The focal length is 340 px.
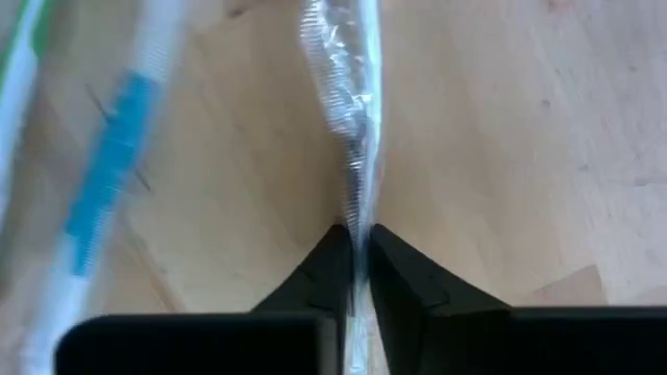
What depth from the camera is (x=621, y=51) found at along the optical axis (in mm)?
97

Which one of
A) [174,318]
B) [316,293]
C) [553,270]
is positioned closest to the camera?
[174,318]

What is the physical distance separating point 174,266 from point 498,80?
0.361 feet

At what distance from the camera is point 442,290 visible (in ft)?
0.212

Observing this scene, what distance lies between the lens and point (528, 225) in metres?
0.110

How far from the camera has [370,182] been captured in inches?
3.75

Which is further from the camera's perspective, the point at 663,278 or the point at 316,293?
the point at 663,278

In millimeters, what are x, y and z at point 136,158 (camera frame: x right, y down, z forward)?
(-54, -7, 93)

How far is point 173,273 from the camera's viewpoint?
0.338ft

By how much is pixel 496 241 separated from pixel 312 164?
0.066m

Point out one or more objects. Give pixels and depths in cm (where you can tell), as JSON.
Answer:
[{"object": "clear wrapper", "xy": [357, 198]}, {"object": "blue handle", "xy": [104, 218], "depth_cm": 9.3}]

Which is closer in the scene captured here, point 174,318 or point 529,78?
point 174,318

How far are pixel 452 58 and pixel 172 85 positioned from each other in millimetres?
77

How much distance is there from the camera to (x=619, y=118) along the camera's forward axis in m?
0.102

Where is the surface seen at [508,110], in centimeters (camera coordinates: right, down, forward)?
(5.2, -2.2, 9.9)

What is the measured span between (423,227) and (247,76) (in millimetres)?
68

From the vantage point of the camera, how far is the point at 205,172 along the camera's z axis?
9.4 centimetres

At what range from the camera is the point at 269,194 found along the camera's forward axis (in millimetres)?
95
